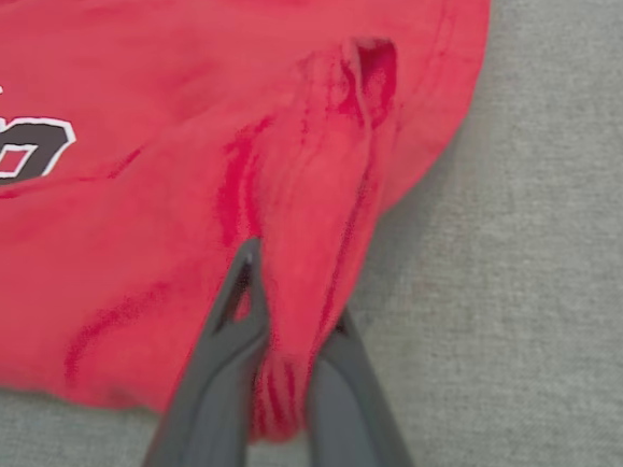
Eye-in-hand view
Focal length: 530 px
Can you tell me whether the cloth at x=48, y=197 or the point at x=356, y=19 is closer to the camera?
(A) the point at x=356, y=19 (B) the cloth at x=48, y=197
-> (B)
Can you tell me whether the point at x=138, y=347 or the point at x=14, y=259 is closer to the camera?
(A) the point at x=138, y=347 (B) the point at x=14, y=259
-> (A)
Can you tell me whether the point at x=169, y=54 or the point at x=564, y=125 is closer to the camera?
(A) the point at x=169, y=54 (B) the point at x=564, y=125
-> (B)
